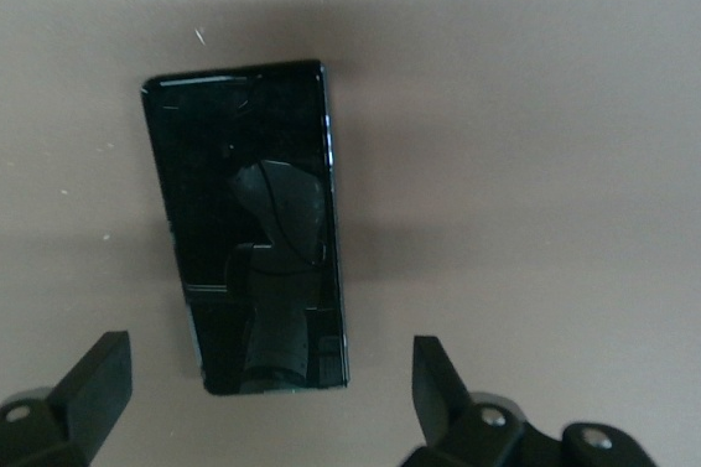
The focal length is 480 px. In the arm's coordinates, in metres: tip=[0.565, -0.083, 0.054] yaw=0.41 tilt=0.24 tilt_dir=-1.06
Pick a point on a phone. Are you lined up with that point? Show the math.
Phone: at (245, 226)
Where the gripper would land: (278, 276)
Offset right in the picture ≈ -0.013 m
Offset up in the picture ≈ 0.024 m
Picture right, in the arm's axes = (cos(yaw), sin(yaw)) = (cos(0.41), sin(0.41)) = (0.917, 0.399)
Picture up, in the arm's axes = (-sin(yaw), cos(yaw)) = (-0.399, 0.917)
Move = offset right · picture right + offset up · picture up = -0.013 · (0.917, 0.399) + 0.024 · (-0.399, 0.917) = (-0.021, 0.017) m
Goal = tip + move = (0.565, -0.083) + (-0.021, 0.017) = (0.544, -0.066) m
Length of the move = √((-0.021)² + 0.017²) = 0.027 m
Lined up (within 0.02 m)? 0.027 ≥ 0.02, so no
